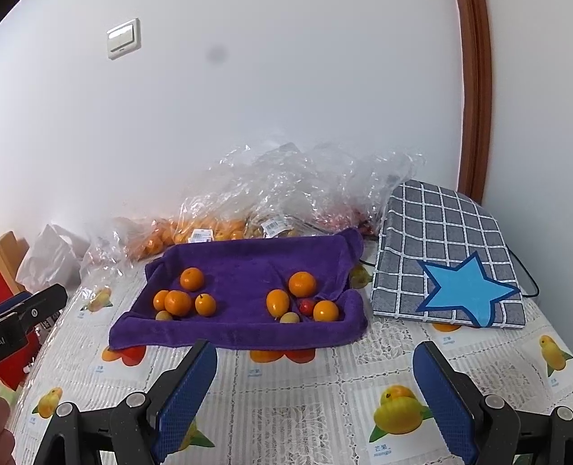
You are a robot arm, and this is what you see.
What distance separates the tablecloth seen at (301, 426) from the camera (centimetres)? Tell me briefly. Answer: The tablecloth seen at (301, 426) sits 22.9 centimetres from the camera.
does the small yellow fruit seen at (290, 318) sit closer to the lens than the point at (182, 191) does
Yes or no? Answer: Yes
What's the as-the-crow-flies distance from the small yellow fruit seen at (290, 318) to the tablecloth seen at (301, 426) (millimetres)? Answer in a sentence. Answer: The real-world distance between the small yellow fruit seen at (290, 318) and the tablecloth seen at (301, 426) is approximately 139 millimetres.
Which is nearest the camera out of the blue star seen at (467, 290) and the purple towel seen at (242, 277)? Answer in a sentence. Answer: Between the blue star seen at (467, 290) and the purple towel seen at (242, 277), the one closer to the camera is the blue star.
